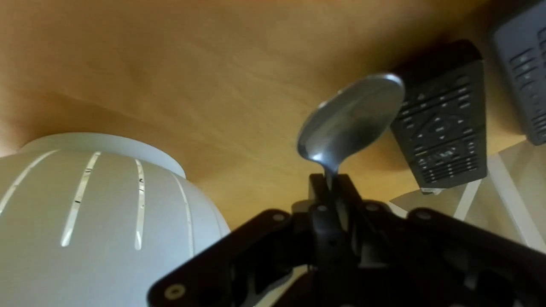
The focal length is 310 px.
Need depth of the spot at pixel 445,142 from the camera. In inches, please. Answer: 8.4 in
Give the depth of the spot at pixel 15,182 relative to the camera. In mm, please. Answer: 153 mm
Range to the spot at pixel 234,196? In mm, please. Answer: 307 mm
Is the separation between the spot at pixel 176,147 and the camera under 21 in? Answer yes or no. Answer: yes
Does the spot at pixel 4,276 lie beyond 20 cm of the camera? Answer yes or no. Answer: no
